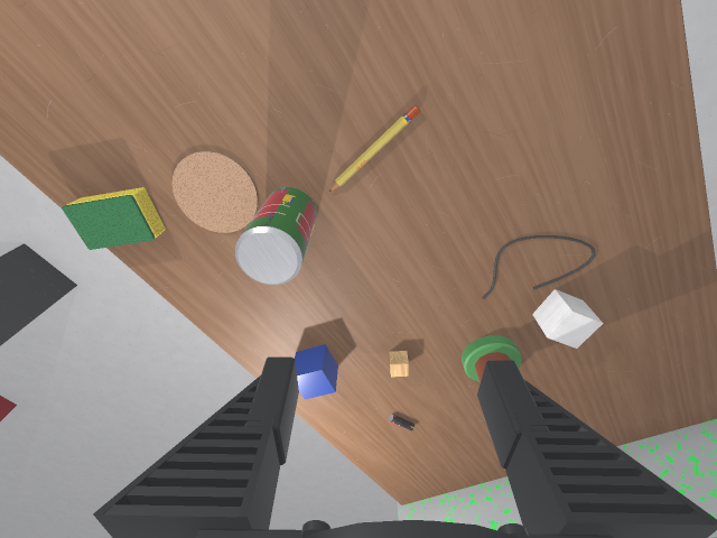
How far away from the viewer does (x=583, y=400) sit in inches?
24.25

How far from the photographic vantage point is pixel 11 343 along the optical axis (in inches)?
67.70

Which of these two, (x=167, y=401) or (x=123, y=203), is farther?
(x=167, y=401)

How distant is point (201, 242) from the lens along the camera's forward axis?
0.467m

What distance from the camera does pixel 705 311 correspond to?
0.505m

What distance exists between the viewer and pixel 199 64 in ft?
1.170

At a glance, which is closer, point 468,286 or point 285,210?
point 285,210

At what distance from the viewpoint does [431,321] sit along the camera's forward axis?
0.529 metres

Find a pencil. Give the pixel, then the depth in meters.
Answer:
(376, 146), 0.386 meters

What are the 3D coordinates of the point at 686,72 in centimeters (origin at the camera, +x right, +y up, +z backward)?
(33.2, 19.9, -34.9)

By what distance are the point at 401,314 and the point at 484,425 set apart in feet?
1.055

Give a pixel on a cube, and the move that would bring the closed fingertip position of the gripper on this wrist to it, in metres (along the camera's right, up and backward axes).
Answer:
(399, 363), offset (0.054, -0.113, -0.427)

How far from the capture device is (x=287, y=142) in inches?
15.57

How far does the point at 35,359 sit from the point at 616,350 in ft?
7.991

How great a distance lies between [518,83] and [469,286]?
0.256m

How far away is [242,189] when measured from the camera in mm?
422

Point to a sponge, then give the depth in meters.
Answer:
[114,219], 0.416 meters

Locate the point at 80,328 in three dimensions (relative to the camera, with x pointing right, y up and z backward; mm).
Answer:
(-1339, -288, -1656)

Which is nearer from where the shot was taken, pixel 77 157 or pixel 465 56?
pixel 465 56

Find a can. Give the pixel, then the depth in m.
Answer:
[277, 237], 0.323 m

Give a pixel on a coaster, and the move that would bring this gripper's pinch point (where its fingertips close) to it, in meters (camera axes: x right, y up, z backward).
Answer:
(215, 192), offset (-0.186, 0.130, -0.312)

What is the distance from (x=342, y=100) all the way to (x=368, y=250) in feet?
0.610
